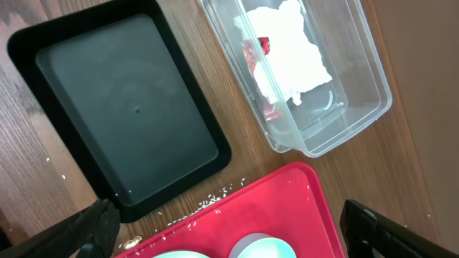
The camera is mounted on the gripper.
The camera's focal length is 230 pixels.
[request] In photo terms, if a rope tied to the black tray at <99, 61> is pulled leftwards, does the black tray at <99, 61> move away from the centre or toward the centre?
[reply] away from the centre
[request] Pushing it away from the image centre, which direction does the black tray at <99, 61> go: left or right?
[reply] left
